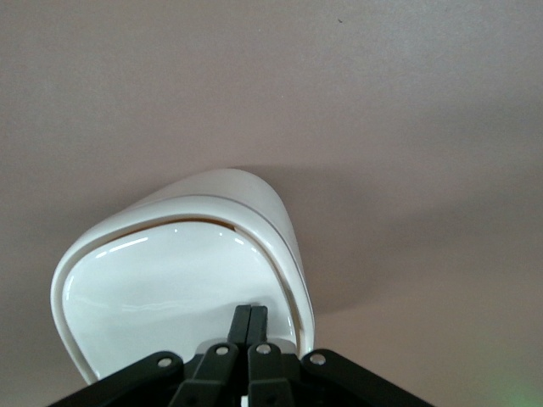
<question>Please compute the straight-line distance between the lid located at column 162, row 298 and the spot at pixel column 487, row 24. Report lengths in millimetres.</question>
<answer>292 millimetres</answer>
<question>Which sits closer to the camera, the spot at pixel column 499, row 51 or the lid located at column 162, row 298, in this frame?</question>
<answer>the lid located at column 162, row 298</answer>
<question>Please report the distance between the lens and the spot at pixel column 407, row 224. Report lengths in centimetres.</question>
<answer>28.6 centimetres</answer>
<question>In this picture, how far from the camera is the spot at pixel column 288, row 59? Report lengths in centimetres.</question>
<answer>25.2 centimetres</answer>
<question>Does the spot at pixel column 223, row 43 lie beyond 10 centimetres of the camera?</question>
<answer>yes</answer>
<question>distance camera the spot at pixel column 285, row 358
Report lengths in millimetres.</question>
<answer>107 millimetres</answer>
